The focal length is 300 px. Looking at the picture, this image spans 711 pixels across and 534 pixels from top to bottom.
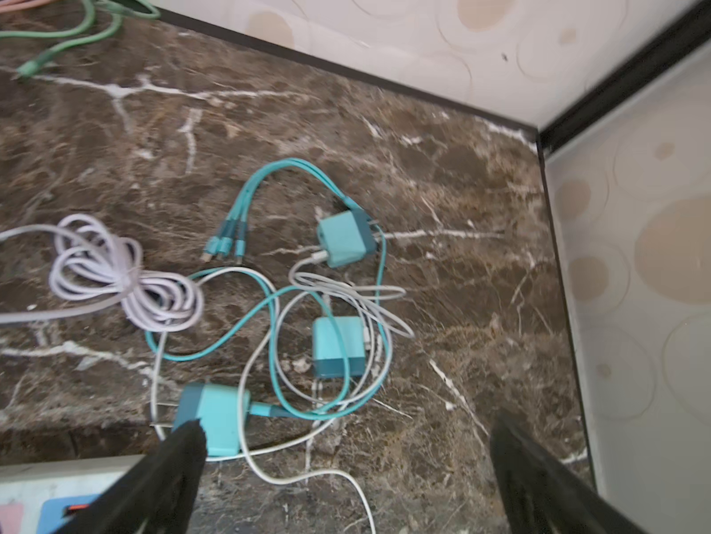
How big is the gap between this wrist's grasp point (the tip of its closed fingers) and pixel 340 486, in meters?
0.18

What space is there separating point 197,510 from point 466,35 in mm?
506

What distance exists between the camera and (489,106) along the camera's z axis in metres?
0.44

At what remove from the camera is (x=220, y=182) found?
0.28 meters

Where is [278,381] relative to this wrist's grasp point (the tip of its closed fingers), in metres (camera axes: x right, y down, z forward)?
(-0.062, 0.038, 0.151)

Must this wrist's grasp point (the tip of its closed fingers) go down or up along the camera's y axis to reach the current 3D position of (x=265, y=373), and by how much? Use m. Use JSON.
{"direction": "down", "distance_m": 0.032}

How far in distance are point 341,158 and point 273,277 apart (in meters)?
0.14

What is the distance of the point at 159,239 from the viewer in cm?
24.9

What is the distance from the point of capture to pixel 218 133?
0.29m

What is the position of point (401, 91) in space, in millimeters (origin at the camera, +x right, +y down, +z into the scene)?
(58, -210, 384)

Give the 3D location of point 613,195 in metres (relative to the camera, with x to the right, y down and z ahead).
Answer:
(0.333, -0.086, 0.394)

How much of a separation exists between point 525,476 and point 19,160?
37.5cm

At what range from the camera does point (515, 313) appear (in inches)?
13.25

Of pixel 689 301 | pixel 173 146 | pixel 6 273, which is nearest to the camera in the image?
pixel 6 273

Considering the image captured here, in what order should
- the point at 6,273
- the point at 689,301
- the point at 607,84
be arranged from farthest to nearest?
the point at 607,84 > the point at 689,301 > the point at 6,273

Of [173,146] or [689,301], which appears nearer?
[173,146]

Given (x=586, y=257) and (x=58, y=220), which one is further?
(x=586, y=257)

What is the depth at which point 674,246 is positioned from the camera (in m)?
0.33

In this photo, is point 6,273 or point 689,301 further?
point 689,301

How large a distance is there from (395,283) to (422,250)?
0.162ft

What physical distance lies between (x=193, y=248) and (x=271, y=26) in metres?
0.27

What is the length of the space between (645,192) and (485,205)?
184mm

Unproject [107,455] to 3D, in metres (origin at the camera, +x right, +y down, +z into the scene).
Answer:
(-0.171, 0.120, 0.200)

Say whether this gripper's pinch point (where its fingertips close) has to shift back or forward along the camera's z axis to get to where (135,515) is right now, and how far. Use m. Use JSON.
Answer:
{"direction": "back", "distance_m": 0.031}

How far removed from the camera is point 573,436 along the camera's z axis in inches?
12.42

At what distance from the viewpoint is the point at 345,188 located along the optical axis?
12.44 inches

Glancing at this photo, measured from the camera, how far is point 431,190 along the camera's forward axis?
35.0cm
